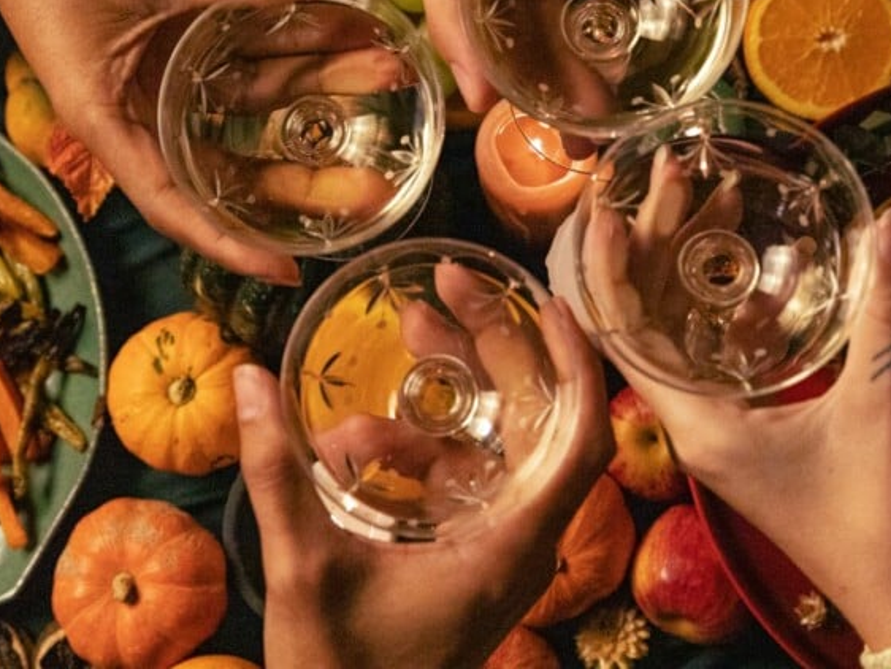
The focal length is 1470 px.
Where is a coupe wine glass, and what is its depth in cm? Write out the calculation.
Position in the image: (422, 389)
Endpoints: (401, 538), (441, 238)
Apparent size = sqrt((441 - 401)**2 + (538 - 238)**2) = 303 px
Actual size ~ 12.0 cm
Depth = focal length * actual size / apparent size = 1470 * 12.0 / 303 = 58.2 cm
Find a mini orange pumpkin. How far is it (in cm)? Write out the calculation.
Position in the image: (176, 395)
Endpoints: (173, 314), (183, 474)
Apparent size = sqrt((183 - 173)**2 + (474 - 314)**2) = 160 px
Actual size ~ 7.5 cm
Depth = focal length * actual size / apparent size = 1470 * 7.5 / 160 = 68.9 cm
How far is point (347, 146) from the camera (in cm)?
61.1
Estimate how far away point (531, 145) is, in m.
0.650
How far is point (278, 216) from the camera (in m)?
0.595
